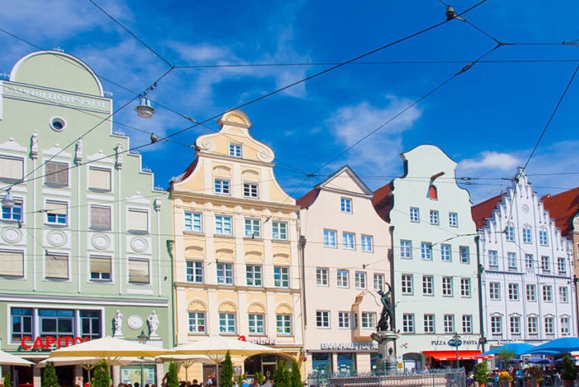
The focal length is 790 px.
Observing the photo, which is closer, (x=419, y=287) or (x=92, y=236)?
(x=92, y=236)

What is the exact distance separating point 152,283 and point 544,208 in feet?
106

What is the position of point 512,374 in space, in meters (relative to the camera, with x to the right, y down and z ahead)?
(13.43, 10.88, 46.60)

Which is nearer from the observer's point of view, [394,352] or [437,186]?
[394,352]

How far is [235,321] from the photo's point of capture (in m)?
41.2

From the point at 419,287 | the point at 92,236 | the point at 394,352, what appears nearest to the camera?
the point at 394,352

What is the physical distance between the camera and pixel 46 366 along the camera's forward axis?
24713 millimetres

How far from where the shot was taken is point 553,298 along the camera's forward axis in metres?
55.4

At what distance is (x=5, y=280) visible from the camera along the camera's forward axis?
117ft

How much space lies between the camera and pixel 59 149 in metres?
38.2

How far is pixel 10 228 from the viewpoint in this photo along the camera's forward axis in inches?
1426

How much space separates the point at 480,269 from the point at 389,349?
2144 cm

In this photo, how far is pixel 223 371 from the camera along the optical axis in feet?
86.2

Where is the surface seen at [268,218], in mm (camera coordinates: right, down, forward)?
(-1139, 1399, 43225)

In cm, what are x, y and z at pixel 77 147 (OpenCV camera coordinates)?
(-1021, -220, 3861)

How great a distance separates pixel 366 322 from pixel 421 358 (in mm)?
5117

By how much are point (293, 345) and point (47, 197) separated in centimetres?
1495

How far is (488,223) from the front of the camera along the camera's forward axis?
53581mm

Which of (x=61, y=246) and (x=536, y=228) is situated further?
(x=536, y=228)

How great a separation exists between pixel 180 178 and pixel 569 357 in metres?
22.3

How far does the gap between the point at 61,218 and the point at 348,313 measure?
17239 millimetres

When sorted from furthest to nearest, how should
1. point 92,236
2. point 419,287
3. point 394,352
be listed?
point 419,287 → point 92,236 → point 394,352

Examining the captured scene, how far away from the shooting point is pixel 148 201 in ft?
132
